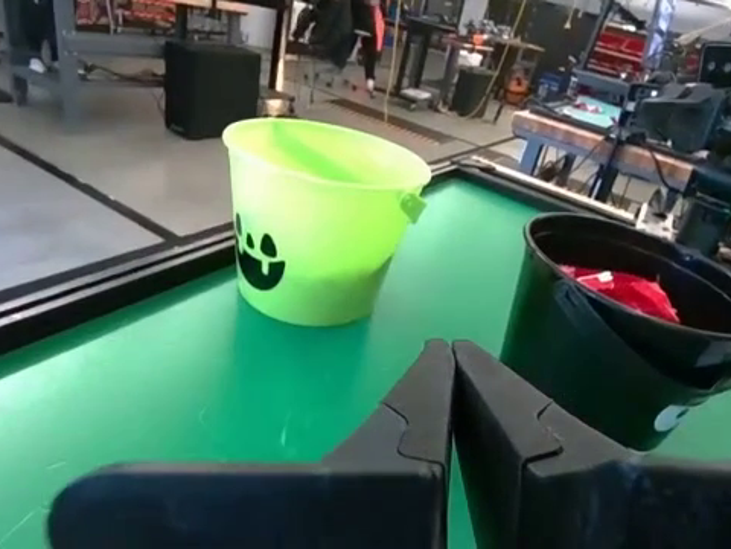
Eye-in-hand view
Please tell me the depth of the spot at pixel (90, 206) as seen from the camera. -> 233.4 cm
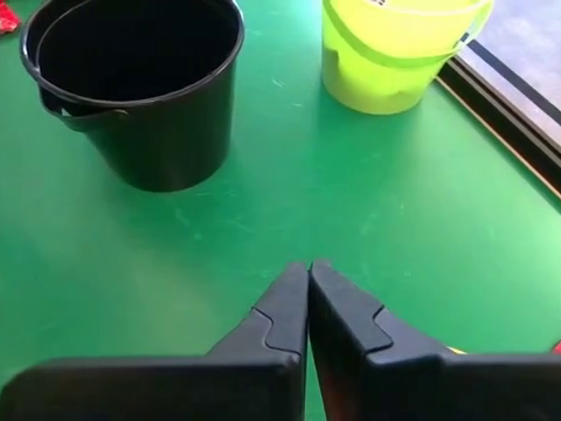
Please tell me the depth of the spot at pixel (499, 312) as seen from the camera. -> 28.3 cm
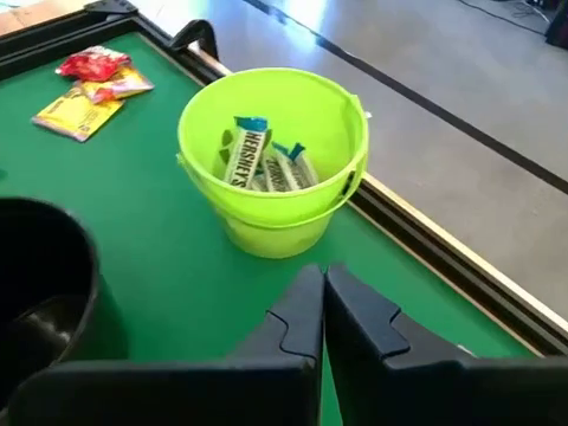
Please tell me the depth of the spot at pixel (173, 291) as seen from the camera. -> 34.1 cm
